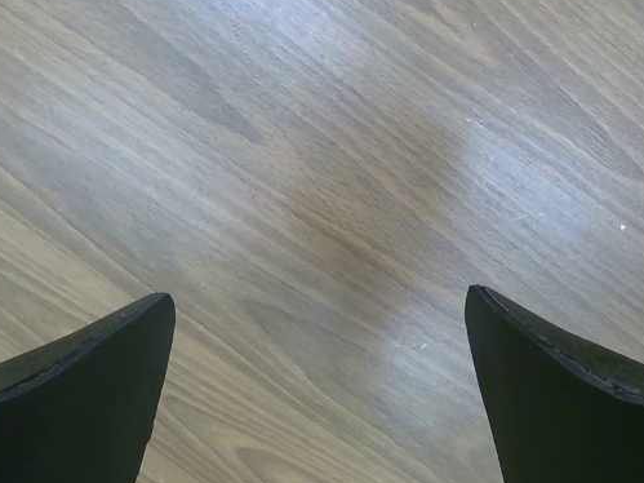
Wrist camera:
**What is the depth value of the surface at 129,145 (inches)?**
roughly 9 inches

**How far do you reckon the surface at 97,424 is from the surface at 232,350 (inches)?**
roughly 5 inches

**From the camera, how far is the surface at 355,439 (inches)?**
roughly 9 inches

